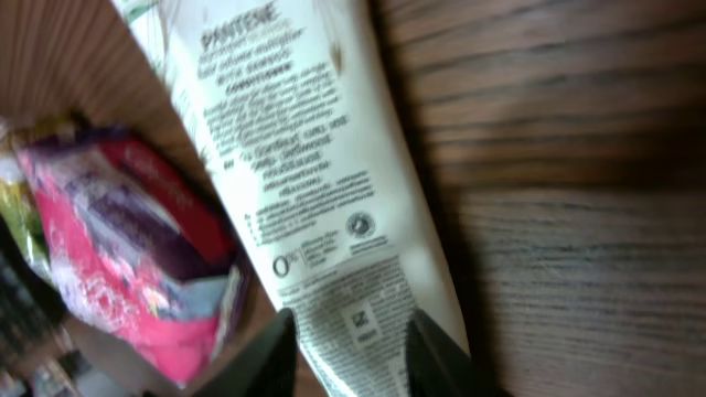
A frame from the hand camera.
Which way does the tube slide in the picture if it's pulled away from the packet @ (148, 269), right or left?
Right

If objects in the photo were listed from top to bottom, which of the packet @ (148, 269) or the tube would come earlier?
The tube

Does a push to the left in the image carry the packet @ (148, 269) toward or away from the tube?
Away from

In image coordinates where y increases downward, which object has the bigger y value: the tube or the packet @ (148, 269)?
The packet

